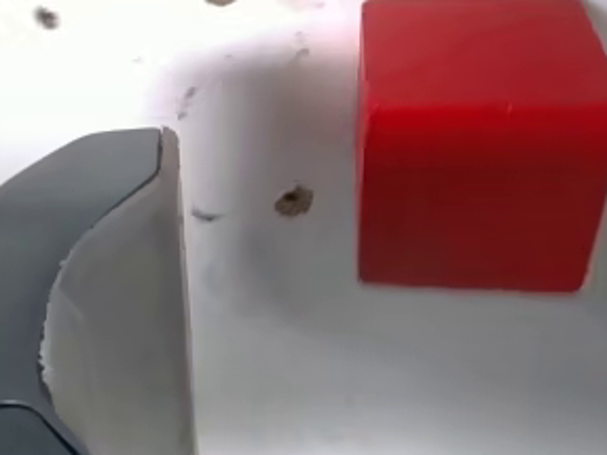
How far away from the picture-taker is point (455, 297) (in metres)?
0.209

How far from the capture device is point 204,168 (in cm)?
18.8

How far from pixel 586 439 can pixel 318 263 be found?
0.094 m

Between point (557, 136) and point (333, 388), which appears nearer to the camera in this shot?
point (557, 136)

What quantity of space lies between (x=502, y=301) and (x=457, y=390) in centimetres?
3.4

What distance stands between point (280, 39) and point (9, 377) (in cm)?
10.9

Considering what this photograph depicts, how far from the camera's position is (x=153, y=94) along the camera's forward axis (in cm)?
17.6

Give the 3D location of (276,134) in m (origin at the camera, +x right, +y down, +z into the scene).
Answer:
(-0.006, -0.020, 0.181)

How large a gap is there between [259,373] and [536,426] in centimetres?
7.6

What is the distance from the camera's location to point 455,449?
0.246m

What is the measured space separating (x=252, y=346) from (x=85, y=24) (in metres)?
0.099

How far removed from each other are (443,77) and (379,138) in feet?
0.049

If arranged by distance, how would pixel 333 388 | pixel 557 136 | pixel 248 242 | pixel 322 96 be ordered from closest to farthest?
pixel 557 136, pixel 322 96, pixel 248 242, pixel 333 388

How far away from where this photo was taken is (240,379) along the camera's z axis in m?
0.233

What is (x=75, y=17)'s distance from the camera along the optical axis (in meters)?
0.165

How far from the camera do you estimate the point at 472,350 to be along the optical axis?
220mm

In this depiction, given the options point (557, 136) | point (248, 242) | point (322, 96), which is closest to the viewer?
point (557, 136)

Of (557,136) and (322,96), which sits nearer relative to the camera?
(557,136)

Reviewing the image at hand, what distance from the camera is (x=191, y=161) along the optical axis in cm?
18.7

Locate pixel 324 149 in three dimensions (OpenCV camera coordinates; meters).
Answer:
(0.004, -0.017, 0.183)

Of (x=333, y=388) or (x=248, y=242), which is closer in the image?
(x=248, y=242)

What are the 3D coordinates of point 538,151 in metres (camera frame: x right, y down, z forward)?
(0.032, -0.011, 0.123)

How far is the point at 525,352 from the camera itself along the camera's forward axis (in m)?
0.220
